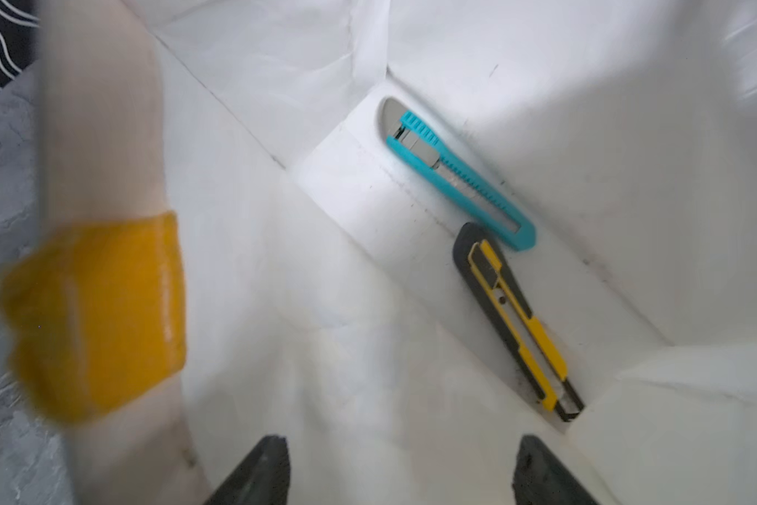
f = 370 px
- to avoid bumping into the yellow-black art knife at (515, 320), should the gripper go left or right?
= left
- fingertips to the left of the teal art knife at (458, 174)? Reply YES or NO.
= YES
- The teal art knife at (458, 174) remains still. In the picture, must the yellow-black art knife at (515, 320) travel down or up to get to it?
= up
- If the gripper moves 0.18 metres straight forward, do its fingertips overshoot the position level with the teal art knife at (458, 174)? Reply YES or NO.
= NO
